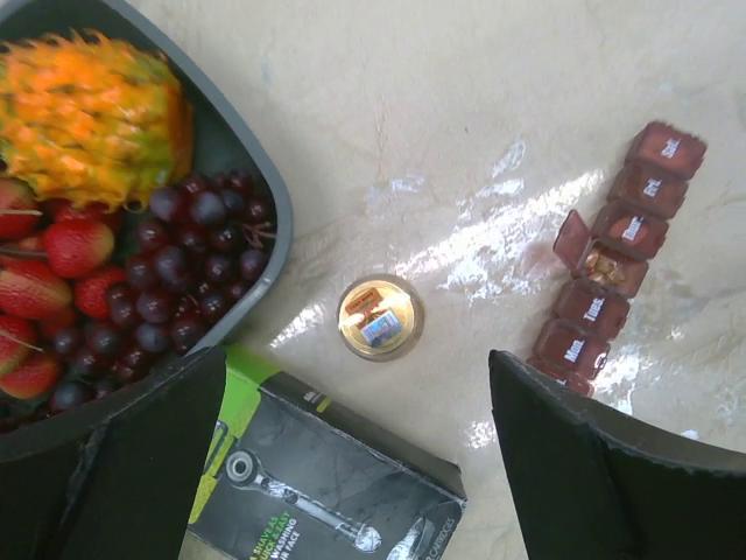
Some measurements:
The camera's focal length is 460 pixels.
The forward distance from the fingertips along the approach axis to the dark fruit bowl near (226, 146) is 20.6 cm.
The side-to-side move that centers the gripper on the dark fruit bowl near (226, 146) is 9.9 cm left.
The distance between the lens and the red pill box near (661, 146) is 28.6 cm.
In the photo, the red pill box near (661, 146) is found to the right of the gripper.
